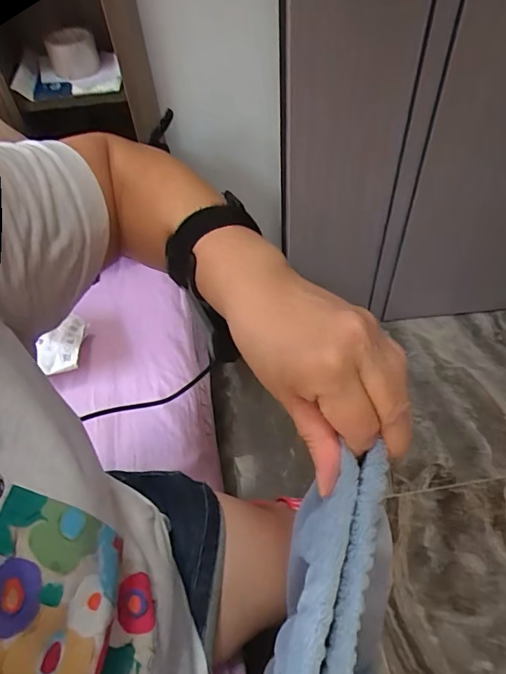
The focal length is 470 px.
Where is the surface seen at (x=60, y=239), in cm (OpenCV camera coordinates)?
(-12.0, -6.0, 29.4)

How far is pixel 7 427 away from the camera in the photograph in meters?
0.25

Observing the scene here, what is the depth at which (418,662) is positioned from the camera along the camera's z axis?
0.83 metres

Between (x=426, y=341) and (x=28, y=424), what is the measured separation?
1136 millimetres

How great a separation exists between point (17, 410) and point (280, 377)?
144mm

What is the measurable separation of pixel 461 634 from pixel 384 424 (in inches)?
33.71

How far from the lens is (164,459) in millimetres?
658

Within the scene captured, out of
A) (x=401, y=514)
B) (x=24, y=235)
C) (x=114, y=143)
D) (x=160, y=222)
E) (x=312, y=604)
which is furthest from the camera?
(x=401, y=514)

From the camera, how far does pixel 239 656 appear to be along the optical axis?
554 millimetres

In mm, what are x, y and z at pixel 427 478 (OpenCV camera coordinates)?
(374, 303, 1015)

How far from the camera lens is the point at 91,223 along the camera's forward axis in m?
0.31

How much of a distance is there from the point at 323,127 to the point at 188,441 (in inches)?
32.21

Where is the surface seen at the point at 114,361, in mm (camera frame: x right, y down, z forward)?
(-227, 40, 776)

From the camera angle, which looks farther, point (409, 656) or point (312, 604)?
point (409, 656)

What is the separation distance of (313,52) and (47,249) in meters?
0.81

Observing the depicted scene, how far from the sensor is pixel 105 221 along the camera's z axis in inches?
12.48

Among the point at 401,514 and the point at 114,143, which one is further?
the point at 401,514

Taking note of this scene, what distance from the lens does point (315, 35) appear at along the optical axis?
0.84 meters

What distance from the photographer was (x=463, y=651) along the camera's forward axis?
835 millimetres

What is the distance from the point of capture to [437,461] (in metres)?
1.03

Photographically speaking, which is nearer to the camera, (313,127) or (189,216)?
(189,216)

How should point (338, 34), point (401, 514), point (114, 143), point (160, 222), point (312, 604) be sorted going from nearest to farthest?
point (312, 604)
point (160, 222)
point (114, 143)
point (338, 34)
point (401, 514)

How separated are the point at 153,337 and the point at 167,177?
48.6cm
